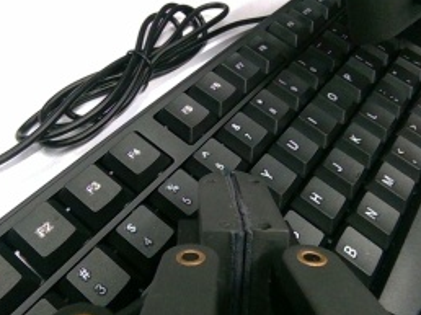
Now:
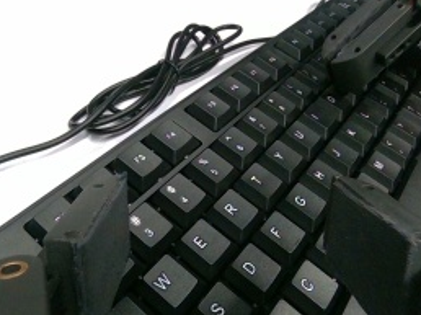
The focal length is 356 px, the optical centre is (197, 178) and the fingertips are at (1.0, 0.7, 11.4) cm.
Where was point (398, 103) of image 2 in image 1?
[412, 99]
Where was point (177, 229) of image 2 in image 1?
[137, 279]
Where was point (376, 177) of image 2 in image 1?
[383, 196]
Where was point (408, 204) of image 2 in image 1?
out of view
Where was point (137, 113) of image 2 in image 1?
[101, 118]
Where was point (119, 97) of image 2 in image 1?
[79, 98]
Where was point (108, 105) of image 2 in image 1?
[65, 109]
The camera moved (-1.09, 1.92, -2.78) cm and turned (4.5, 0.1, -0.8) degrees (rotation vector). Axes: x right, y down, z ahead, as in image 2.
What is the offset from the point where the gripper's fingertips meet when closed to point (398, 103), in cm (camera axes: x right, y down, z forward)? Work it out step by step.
Match in image 1: (412, 99)
Lens distortion: small
Without the rotation = (412, 99) rotated by (-4.5, -0.1, 0.8) degrees = (409, 131)
Parallax in y = 131 - 103 = 28 px
Pixels from centre = 131 - 178 = -47 px
Depth = (focal length · move down - pixels from centre · move ahead) / parallax = (356 · 1.92 - (-47) · (-2.78)) / 28 = (683.52 - 130.66) / 28 = 552.86 / 28 = 19.7 cm
Right of the camera = (x - centre x) · depth / focal length = (398 - 197) · 19.7 / 356 = 11.1 cm
Down from the camera = (y - centre y) · depth / focal length = (103 - 178) · 19.7 / 356 = -4.2 cm
From the fingertips = (right, down, depth) - fingertips = (11.1, -4.2, 19.7) - (1.0, 0.7, 11.4) = (10.1, -4.9, 8.3) cm
Between the fingers? no
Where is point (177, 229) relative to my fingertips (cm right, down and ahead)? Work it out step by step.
Match in image 1: (137, 279)
Lens distortion: small
Without the rotation = (137, 279) rotated by (-4.5, -0.1, 0.8) degrees = (133, 309)
Parallax in y = 309 - 229 = 80 px
Pixels from centre = 309 - 178 = 131 px
Depth = (focal length · move down - pixels from centre · move ahead) / parallax = (356 · 1.92 - 131 · (-2.78)) / 80 = (683.52 - (-364.18)) / 80 = 1047.7 / 80 = 13.1 cm
Right of the camera = (x - centre x) · depth / focal length = (177 - 197) · 13.1 / 356 = -0.7 cm
Down from the camera = (y - centre y) · depth / focal length = (229 - 178) · 13.1 / 356 = 1.9 cm
From the fingertips = (right, down, depth) - fingertips = (-0.7, 1.9, 13.1) - (1.0, 0.7, 11.4) = (-1.7, 1.2, 1.7) cm
Between the fingers? maybe
